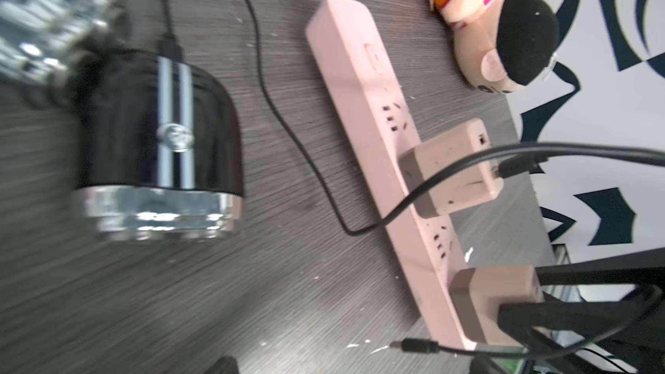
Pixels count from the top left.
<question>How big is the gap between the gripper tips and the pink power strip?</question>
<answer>Roughly 0.167 m.</answer>
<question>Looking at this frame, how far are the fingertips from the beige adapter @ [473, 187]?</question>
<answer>Estimated at 0.109 m.</answer>
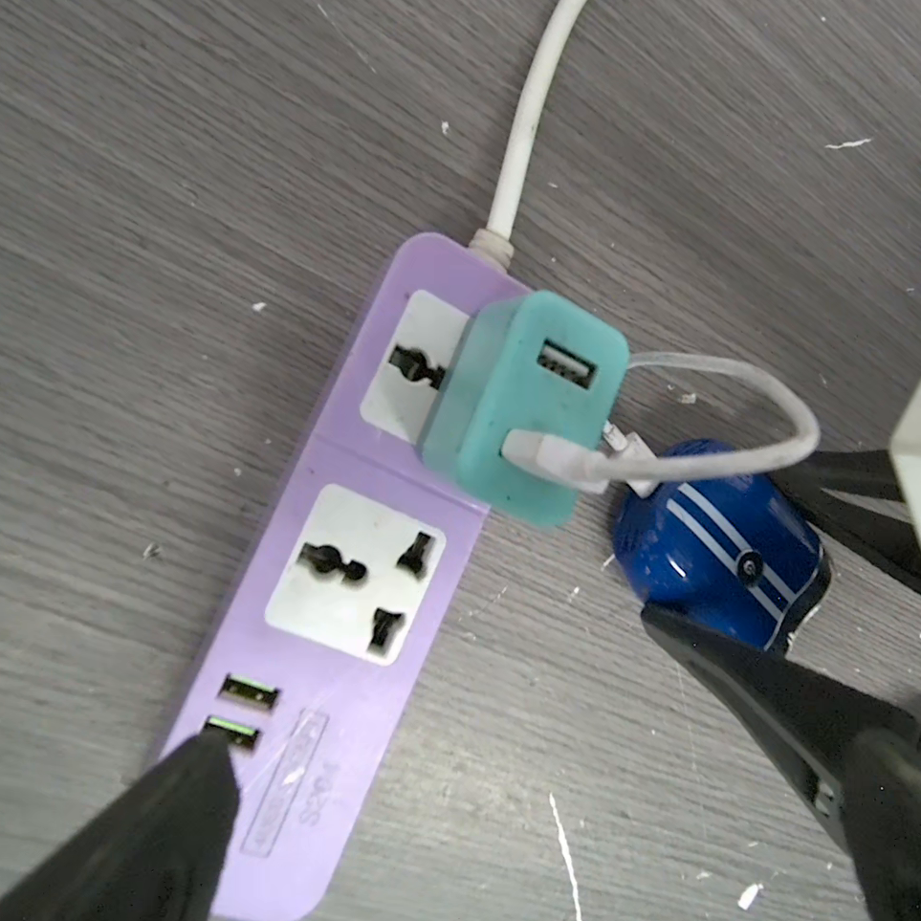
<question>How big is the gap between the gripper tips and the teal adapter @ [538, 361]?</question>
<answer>Roughly 0.067 m.</answer>
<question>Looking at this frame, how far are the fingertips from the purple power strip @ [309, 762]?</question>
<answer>Estimated at 0.079 m.</answer>
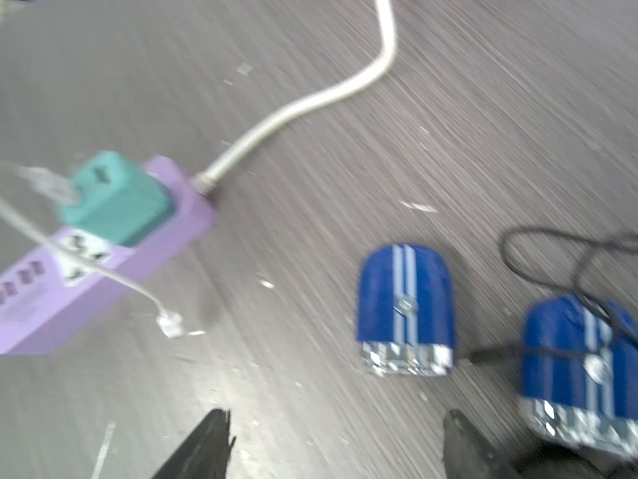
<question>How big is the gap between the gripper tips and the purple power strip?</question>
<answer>Roughly 0.232 m.</answer>
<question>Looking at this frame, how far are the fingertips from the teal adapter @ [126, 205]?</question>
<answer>Estimated at 0.165 m.</answer>
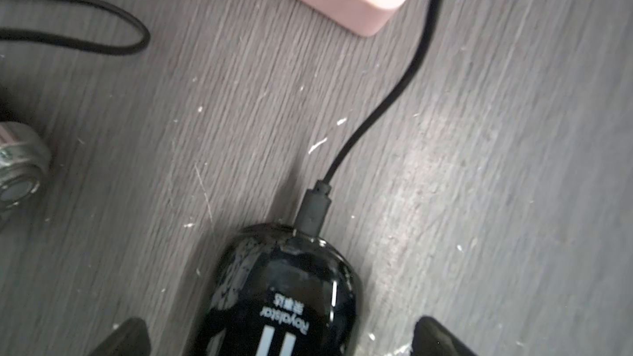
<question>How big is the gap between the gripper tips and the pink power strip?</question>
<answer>Roughly 0.108 m.</answer>
